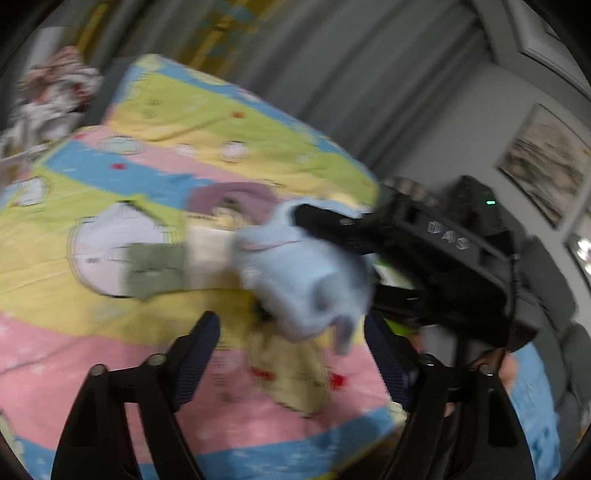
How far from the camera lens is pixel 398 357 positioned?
76 millimetres

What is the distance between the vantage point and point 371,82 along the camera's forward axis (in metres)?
0.924

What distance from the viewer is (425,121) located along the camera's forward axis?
1185 mm

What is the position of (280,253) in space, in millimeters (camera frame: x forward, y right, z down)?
(129, -7, 0)

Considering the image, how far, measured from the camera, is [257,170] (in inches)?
24.58

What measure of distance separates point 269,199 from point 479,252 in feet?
1.020

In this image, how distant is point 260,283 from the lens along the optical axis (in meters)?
0.133

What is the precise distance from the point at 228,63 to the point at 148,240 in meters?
0.909

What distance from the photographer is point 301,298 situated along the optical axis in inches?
4.92

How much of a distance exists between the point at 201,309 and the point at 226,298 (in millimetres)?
42

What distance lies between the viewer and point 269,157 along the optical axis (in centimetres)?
62.7

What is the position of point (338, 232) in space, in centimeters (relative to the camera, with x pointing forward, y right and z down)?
(11.6, 2.4, -1.1)

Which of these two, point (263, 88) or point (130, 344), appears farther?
point (263, 88)

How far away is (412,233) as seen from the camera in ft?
0.270

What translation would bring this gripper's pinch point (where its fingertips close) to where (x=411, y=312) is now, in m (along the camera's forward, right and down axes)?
(0.018, 0.088, 0.010)

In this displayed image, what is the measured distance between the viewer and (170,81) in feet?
1.279

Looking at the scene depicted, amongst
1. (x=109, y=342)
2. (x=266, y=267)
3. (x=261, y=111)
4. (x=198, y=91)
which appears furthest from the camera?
(x=261, y=111)

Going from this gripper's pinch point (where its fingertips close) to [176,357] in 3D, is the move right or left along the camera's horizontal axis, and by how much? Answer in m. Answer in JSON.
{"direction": "left", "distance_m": 0.045}

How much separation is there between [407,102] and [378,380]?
1.497 meters

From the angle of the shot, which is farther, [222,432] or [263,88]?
[263,88]

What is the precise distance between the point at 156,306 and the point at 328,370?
24.1 cm

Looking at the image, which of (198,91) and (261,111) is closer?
(198,91)

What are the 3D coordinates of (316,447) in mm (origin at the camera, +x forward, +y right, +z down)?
(186, 26, 218)

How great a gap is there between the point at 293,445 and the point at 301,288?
18.9 cm

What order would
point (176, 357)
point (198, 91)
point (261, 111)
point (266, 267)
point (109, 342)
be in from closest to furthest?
1. point (176, 357)
2. point (266, 267)
3. point (109, 342)
4. point (198, 91)
5. point (261, 111)

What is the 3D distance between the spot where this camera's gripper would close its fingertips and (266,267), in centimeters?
3.0

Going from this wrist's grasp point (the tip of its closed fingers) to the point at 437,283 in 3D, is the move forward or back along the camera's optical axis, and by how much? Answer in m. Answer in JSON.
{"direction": "back", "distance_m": 0.032}
